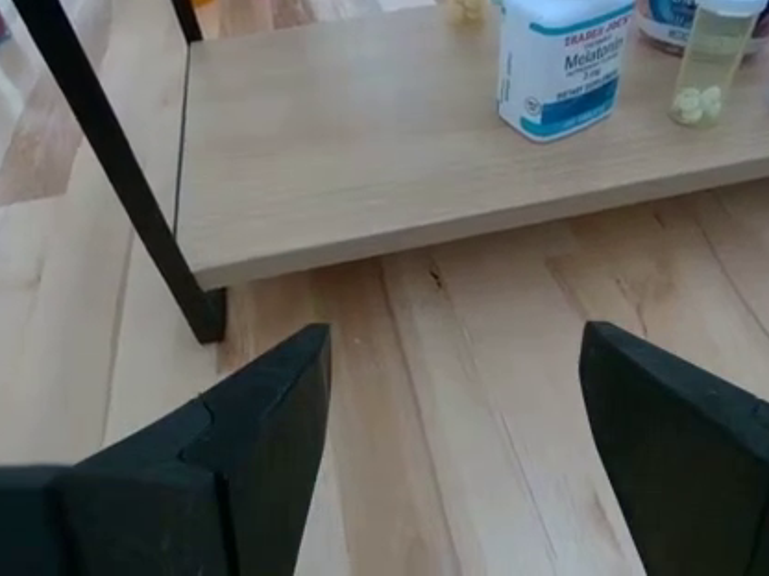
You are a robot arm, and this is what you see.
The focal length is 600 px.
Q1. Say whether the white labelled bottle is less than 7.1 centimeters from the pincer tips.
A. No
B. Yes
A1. A. No

